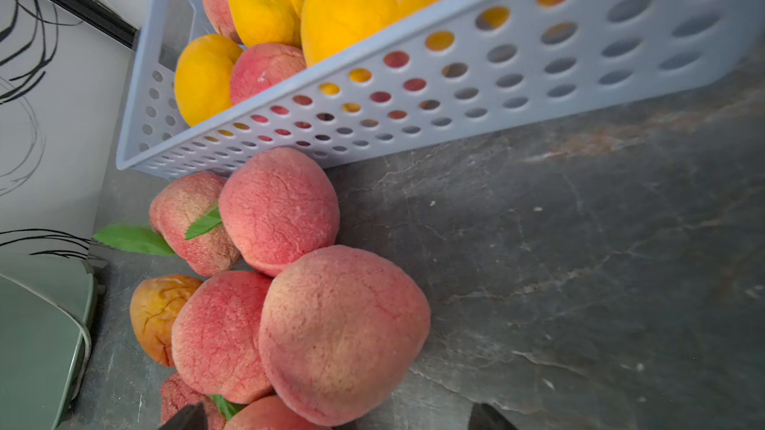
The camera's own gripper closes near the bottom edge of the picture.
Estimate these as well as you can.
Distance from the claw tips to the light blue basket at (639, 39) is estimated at 5.6 inches.
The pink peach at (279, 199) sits 5.7 inches from the camera.
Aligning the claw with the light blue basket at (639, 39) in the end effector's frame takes 3.5 inches right and 3.9 inches up.
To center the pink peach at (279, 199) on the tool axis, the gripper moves 1.1 inches left and 1.7 inches up.
